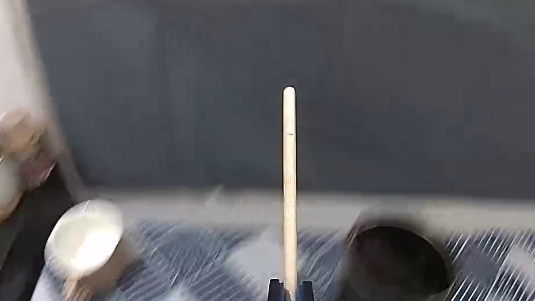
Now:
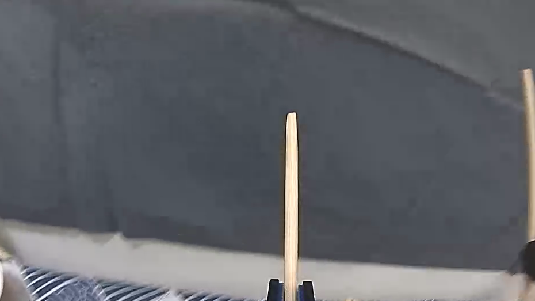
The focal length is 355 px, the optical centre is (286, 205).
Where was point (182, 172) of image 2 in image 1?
[275, 121]
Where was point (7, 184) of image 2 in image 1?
[115, 155]
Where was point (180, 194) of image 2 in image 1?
[274, 142]
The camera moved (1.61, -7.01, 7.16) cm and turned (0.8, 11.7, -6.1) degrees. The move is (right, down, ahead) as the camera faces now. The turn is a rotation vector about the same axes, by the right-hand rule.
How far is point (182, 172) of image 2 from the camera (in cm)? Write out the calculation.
Match in image 1: (275, 121)
Lens distortion: small
Corrected for the turn = (275, 121) rotated by (-0.8, -11.7, 6.1) degrees = (210, 120)
Shift in y = 120 - 172 = -52 px
Pixels from centre = 120 - 205 = -85 px
Depth = (focal length × move down - pixels from centre × move ahead) / shift = (355 × (-7.01) - (-85) × 7.16) / (-52) = (-2488.55 - (-608.6)) / (-52) = -1879.95 / (-52) = 36.2 cm
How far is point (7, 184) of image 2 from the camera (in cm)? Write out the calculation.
Match in image 1: (115, 155)
Lens distortion: too large to triangulate
Depth ≈ 33.5 cm
